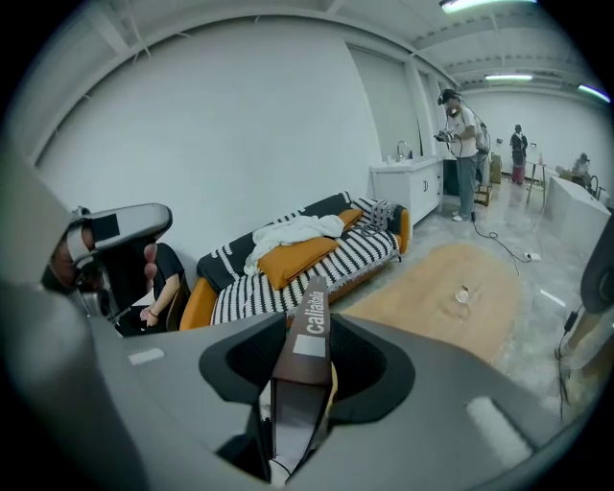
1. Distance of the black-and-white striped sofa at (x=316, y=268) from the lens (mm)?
Estimated at 895 mm.
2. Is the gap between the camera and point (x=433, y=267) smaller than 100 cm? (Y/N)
Y
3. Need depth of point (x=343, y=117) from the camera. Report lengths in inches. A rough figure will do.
The depth is 43 in.
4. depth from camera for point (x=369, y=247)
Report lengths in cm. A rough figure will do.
I'd estimate 92 cm.
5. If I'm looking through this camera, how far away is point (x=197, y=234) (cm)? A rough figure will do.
98 cm.
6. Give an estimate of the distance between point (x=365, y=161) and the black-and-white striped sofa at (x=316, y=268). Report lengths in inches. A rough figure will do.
Just about 48 in.
